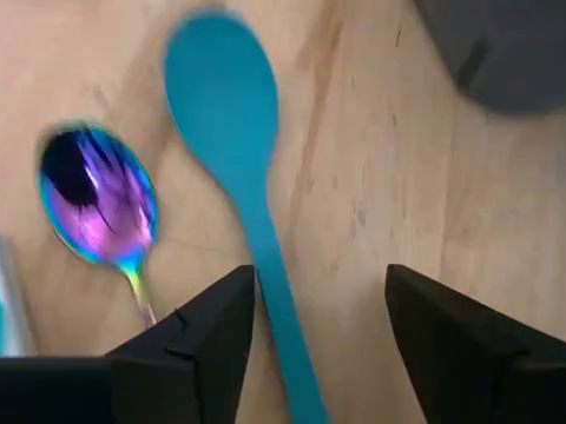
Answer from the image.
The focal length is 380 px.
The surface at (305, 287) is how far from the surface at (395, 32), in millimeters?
Just about 109mm.
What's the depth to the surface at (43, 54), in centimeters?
That's 14.1cm.
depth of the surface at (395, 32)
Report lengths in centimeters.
Approximately 15.3cm.
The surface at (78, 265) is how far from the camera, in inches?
It's roughly 4.5in from the lens.
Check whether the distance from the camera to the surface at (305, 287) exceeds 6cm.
Yes.
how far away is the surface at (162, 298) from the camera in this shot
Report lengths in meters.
I'd say 0.111m.
